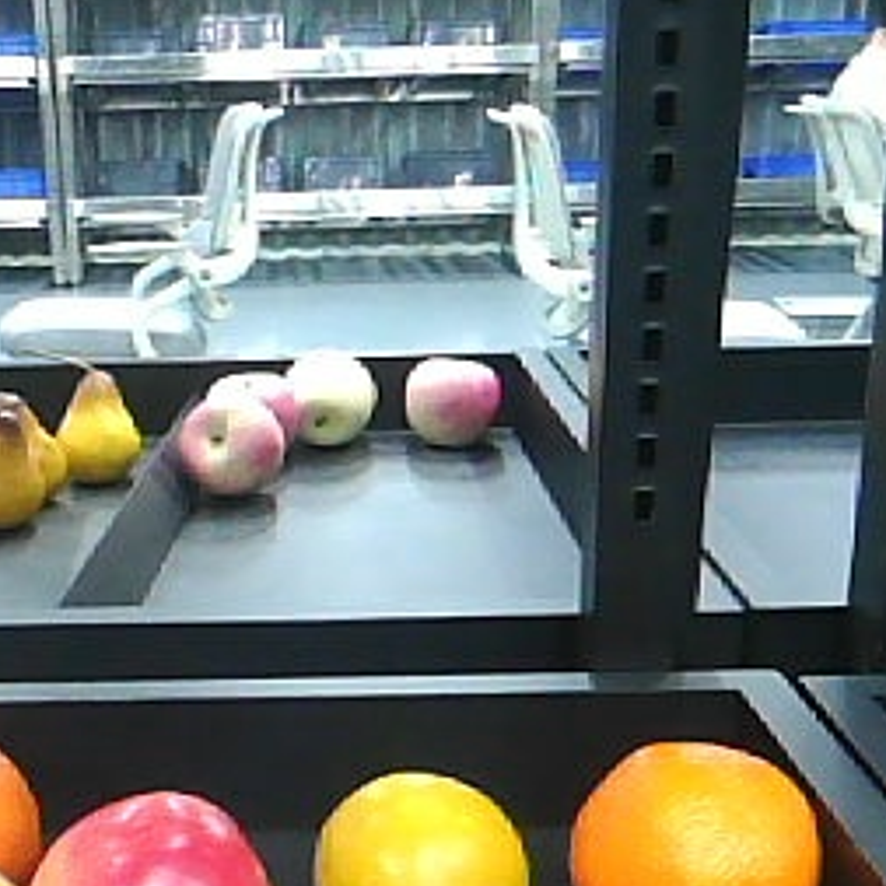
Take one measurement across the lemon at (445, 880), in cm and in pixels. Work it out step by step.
True size ≈ 8.1 cm
Edges: (316, 880), (527, 880)
Size in the image = 527 − 316 = 211 px
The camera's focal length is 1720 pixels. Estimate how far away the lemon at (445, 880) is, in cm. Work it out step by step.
Distance from the camera = focal length × true size / size in the image = 1720 × 8.1 / 211 = 66.0 cm
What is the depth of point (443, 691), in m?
0.810
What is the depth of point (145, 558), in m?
1.201
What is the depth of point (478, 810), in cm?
67.1
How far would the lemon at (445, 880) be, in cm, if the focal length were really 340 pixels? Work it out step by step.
Distance from the camera = focal length × true size / size in the image = 340 × 8.1 / 211 = 13.1 cm
